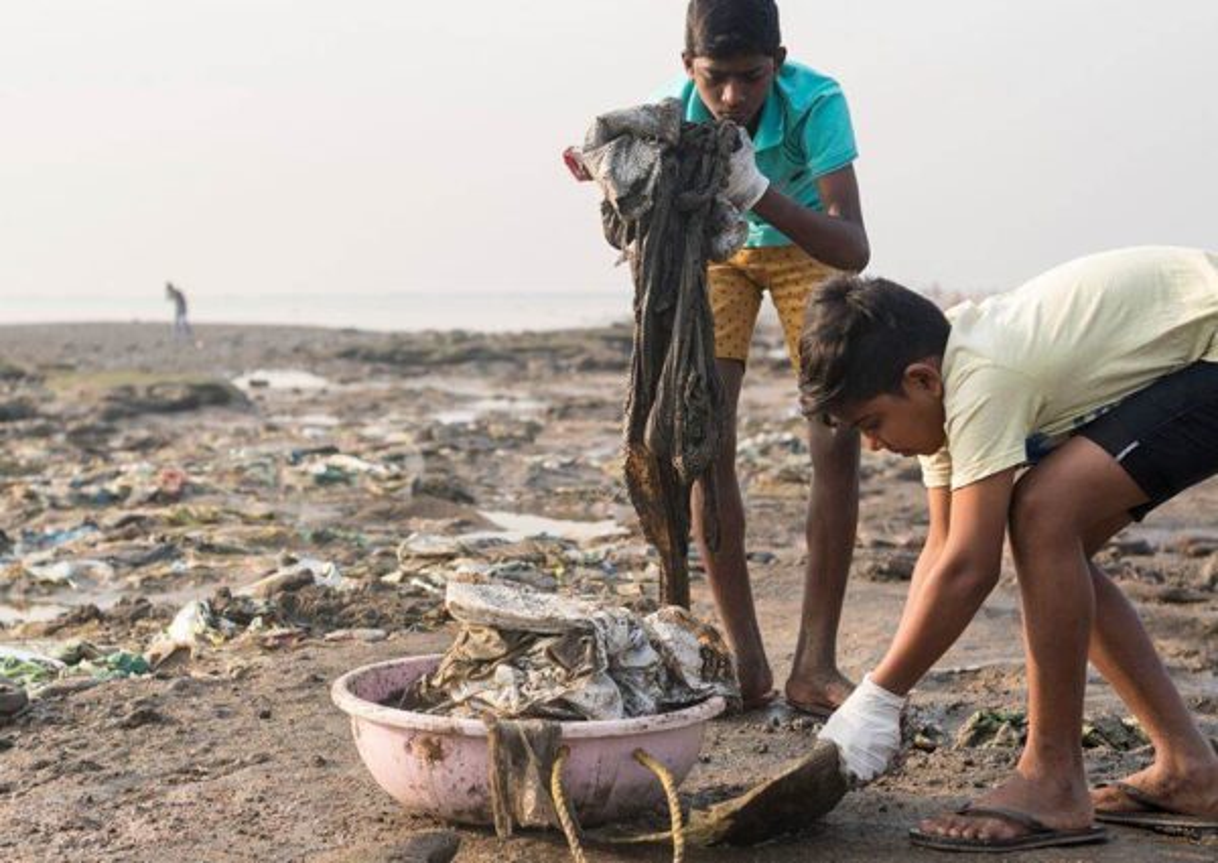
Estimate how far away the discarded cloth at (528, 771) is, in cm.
327.5
